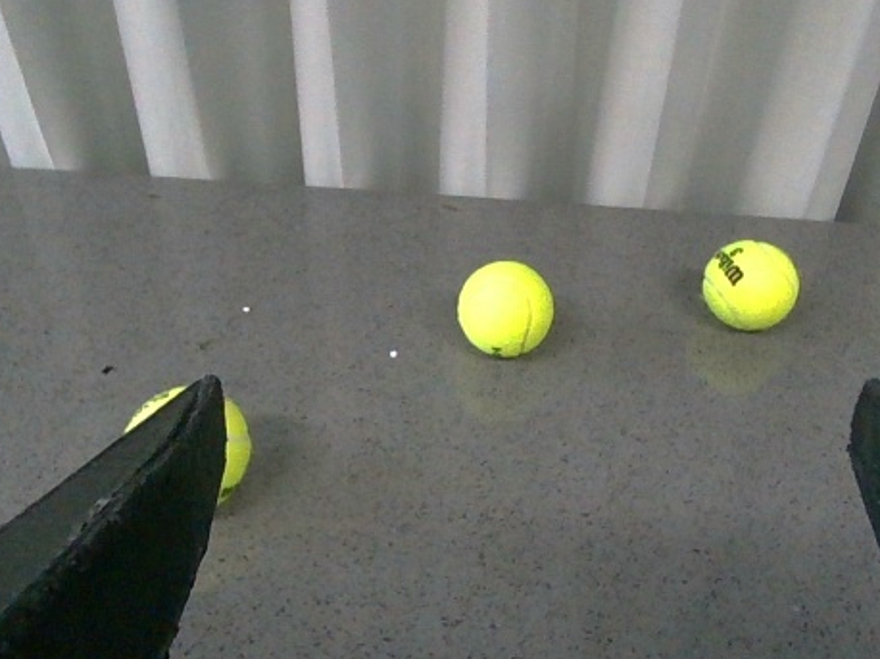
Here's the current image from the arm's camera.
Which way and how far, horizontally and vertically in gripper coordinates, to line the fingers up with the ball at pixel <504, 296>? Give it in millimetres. 20 millimetres right; 219 millimetres down
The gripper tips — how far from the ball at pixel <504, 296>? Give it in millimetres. 421 millimetres
